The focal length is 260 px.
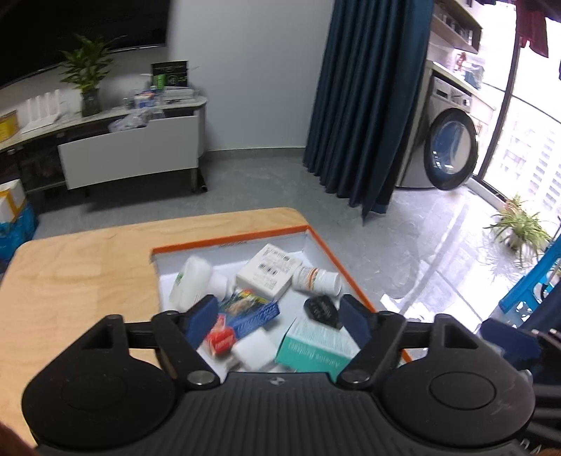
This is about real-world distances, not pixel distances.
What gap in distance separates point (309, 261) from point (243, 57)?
135.6cm

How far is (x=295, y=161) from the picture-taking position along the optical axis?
1.75m

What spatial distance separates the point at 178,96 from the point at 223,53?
15.23 inches

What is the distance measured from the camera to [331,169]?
1377mm

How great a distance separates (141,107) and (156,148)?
8.94 inches

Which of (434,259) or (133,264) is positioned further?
(434,259)

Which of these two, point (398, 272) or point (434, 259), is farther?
point (434, 259)

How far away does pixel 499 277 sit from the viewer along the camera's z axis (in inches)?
44.08

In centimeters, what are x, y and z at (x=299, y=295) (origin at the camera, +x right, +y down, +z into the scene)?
(2.8, 7.3, 34.3)

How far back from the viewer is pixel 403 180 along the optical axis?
160.6cm

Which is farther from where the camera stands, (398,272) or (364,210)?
(364,210)

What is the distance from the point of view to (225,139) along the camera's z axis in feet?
5.02

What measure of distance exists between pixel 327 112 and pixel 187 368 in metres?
1.52

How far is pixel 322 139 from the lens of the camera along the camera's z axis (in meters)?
1.44

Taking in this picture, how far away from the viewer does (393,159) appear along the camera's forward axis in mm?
1088

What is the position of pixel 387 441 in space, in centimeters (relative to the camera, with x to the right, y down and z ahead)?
(2.2, 4.0, 3.8)

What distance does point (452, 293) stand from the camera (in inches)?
38.16

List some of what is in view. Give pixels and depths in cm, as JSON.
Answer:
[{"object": "pill bottle", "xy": [317, 281], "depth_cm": 32.0}, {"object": "white barcode box", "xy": [268, 275], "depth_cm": 32.9}, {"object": "teal carton", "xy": [316, 346], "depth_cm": 22.4}, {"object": "card box", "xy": [245, 316], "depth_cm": 26.3}, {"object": "white plug adapter", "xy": [255, 349], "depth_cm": 24.4}, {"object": "wooden bench", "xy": [81, 274], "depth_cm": 31.5}]
